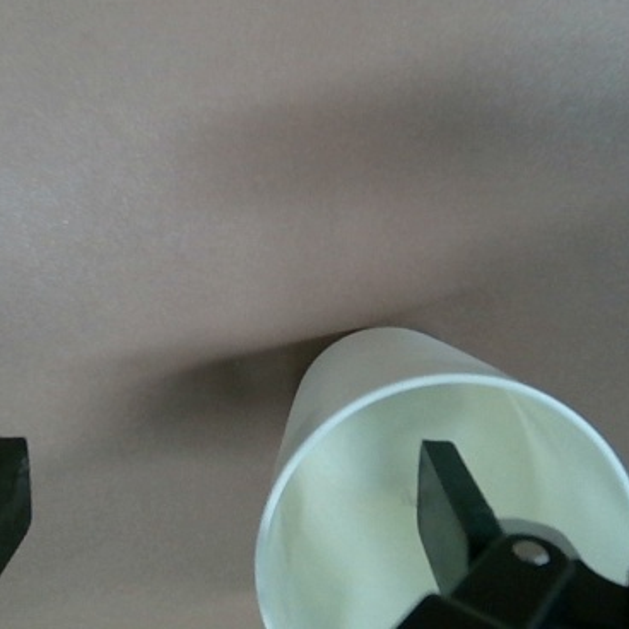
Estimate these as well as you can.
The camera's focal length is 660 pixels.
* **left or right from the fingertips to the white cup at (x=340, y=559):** right
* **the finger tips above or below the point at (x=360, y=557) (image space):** above
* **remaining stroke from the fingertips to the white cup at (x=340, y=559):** 1.0 cm
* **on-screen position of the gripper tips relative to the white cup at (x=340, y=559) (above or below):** above
